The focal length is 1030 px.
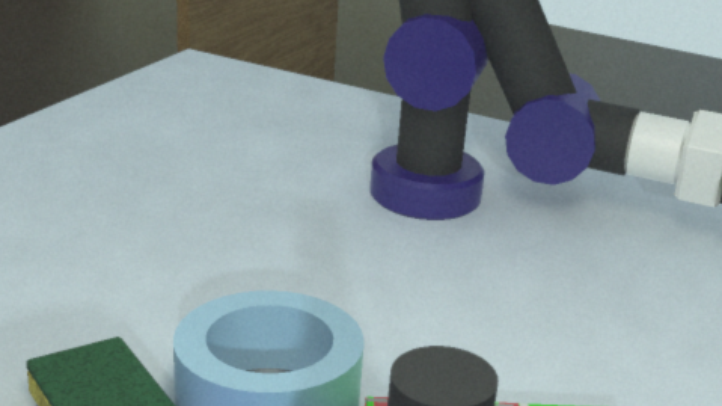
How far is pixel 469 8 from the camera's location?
0.87 metres

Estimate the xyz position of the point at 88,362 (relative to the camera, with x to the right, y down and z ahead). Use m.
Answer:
(-0.163, 0.096, 0.636)

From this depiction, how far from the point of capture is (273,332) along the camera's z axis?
67.2 centimetres

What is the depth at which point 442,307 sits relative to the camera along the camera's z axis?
2.537 feet

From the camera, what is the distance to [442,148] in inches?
35.41

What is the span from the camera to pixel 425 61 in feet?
2.80

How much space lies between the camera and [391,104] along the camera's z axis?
3.841 feet

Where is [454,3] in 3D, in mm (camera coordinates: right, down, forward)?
(77, -163, 851)

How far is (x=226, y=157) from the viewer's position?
39.41 inches

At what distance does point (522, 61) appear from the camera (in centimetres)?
86.9

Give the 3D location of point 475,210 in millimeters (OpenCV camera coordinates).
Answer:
(104, 7, 933)

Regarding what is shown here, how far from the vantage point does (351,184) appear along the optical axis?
965mm
